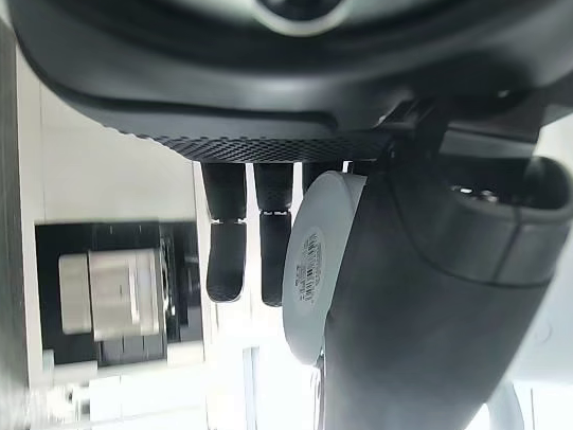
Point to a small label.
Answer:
(310, 273)

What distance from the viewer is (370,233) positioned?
0.07 m

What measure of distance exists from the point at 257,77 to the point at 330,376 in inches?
2.75

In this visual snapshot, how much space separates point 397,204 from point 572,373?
0.282 feet

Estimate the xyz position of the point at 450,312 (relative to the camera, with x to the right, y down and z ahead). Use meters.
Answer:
(0.031, 0.019, 0.059)

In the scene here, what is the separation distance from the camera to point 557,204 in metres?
0.05

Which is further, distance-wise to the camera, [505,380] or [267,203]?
[267,203]

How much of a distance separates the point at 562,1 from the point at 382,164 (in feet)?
0.12

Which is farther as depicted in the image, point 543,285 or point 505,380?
point 505,380

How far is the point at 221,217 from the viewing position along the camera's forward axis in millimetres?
154

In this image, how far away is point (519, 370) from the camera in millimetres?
83

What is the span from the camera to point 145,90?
0.06 m

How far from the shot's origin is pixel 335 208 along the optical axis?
96mm

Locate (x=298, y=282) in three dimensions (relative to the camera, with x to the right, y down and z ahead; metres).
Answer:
(0.004, 0.025, 0.116)

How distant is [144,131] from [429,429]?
0.285 ft

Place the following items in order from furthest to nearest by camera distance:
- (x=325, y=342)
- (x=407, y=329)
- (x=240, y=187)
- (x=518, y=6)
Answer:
1. (x=240, y=187)
2. (x=325, y=342)
3. (x=407, y=329)
4. (x=518, y=6)

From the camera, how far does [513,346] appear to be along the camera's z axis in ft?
0.20

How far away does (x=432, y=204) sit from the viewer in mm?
55
